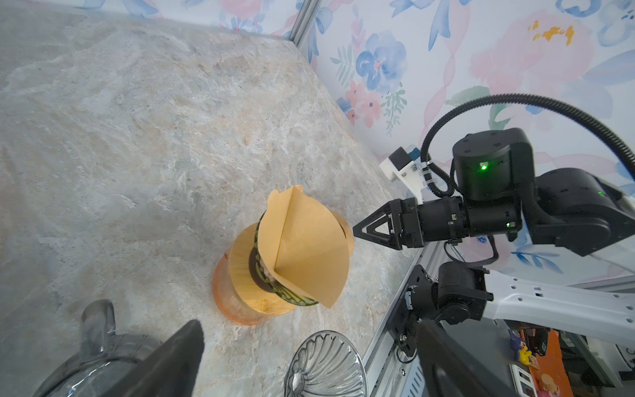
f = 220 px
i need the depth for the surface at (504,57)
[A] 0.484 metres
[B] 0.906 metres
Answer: [A] 0.484 metres
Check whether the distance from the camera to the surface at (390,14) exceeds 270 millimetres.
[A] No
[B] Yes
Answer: [B] Yes
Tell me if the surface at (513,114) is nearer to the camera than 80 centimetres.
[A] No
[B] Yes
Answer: [B] Yes
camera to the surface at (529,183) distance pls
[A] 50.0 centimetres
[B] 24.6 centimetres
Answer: [B] 24.6 centimetres
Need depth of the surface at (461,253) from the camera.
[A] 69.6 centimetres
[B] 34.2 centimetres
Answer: [A] 69.6 centimetres
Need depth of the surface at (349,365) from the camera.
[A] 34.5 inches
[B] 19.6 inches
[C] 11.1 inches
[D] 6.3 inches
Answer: [C] 11.1 inches
